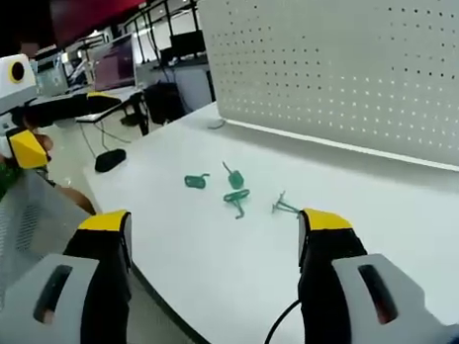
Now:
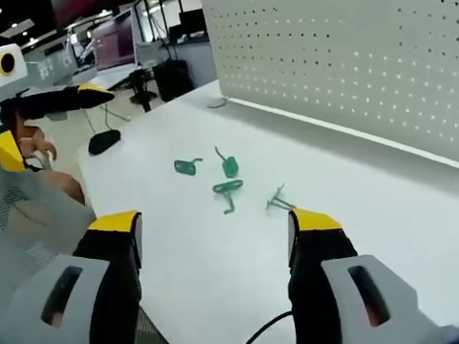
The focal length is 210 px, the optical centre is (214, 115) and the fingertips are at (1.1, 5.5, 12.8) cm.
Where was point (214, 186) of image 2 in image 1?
[224, 196]
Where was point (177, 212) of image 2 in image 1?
[191, 220]
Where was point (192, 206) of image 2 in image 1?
[205, 214]
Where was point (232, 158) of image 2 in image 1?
[237, 172]
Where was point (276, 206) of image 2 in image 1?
[281, 209]
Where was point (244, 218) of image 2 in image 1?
[253, 222]
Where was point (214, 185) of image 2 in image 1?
[224, 195]
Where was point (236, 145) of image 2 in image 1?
[240, 160]
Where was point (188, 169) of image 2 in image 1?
[198, 183]
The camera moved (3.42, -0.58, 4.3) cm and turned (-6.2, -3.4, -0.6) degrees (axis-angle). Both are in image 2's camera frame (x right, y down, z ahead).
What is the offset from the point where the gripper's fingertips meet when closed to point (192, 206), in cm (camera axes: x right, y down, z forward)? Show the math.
In image 1: (205, 214)
Lens distortion: small
Corrected for the turn = (205, 214) rotated by (6.2, 3.4, 0.6) degrees = (217, 187)
Disparity in x = 217 − 192 = 25 px
Pixels from centre = 217 − 214 = 3 px
Depth = (focal length × move right − pixels from centre × move ahead) ÷ disparity = (210 × 3.42 − 3 × 4.3) ÷ 25 = (718.2 − 12.9) ÷ 25 = 705.3 ÷ 25 = 28.2 cm
Right of the camera ≈ -3.3 cm
Down from the camera ≈ 13.1 cm
Offset = (right, down, depth) − fingertips = (-3.3, 13.1, 28.2) − (1.1, 5.5, 12.8) = (-4.4, 7.6, 15.4) cm
If I closed now, would that point be between the fingertips? no
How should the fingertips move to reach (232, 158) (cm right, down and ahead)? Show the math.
In image 1: (237, 172)
Lens distortion: small
Corrected for the turn = (237, 172) rotated by (6.2, 3.4, 0.6) degrees = (249, 149)
Disparity in x = 249 − 232 = 17 px
Pixels from centre = 249 − 214 = 35 px
Depth = (focal length × move right − pixels from centre × move ahead) ÷ disparity = (210 × 3.42 − 35 × 4.3) ÷ 17 = (718.2 − 150.5) ÷ 17 = 567.7 ÷ 17 = 33.4 cm
Right of the camera ≈ 2.9 cm
Down from the camera ≈ 7.0 cm
Offset = (right, down, depth) − fingertips = (2.9, 7.0, 33.4) − (1.1, 5.5, 12.8) = (1.8, 1.5, 20.6) cm
If I closed now, would that point be between the fingertips? no
